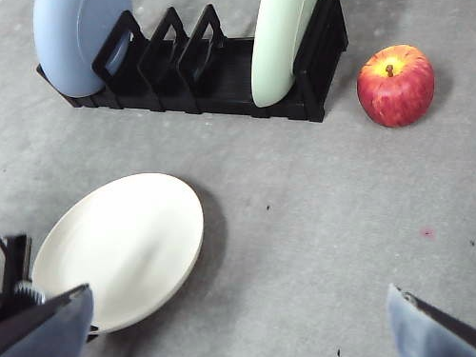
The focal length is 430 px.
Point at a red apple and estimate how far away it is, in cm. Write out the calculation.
Location: (396, 86)
Endpoints: (395, 45), (395, 127)
Apparent size = 127 - 45 = 82 px
True size ≈ 7.7 cm
Depth = focal length × true size / apparent size = 430 × 7.7 / 82 = 40.4 cm
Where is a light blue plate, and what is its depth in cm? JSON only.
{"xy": [81, 33], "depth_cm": 51.3}
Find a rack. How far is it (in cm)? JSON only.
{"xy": [215, 82], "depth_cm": 56.3}
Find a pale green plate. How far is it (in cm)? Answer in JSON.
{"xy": [275, 43], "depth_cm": 37.3}
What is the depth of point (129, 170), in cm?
55.7
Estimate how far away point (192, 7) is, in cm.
67.3
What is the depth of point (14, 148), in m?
0.665
